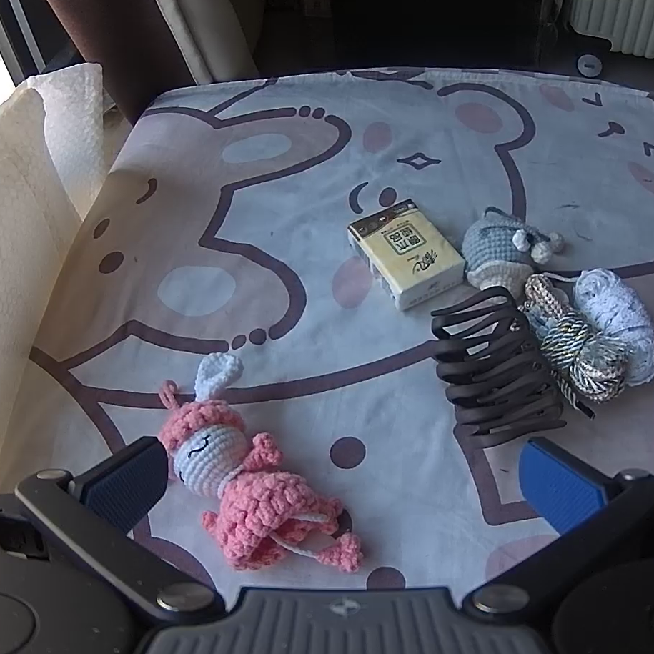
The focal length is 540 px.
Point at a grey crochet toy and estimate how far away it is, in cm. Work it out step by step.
Position in the image: (505, 249)
Edges: (463, 239), (536, 268)
Size in the image = √((536 − 463)² + (268 − 239)²) = 79 px
Physical size ≈ 5.3 cm
Depth = focal length × physical size ÷ size in the image = 540 × 5.3 ÷ 79 = 36.2 cm
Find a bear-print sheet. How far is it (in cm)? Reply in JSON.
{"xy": [211, 239], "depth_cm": 42.5}
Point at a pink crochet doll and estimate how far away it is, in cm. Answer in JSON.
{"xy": [271, 510], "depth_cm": 25.2}
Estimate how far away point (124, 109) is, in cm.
55.9
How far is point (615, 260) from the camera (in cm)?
38.1
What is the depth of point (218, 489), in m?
0.28
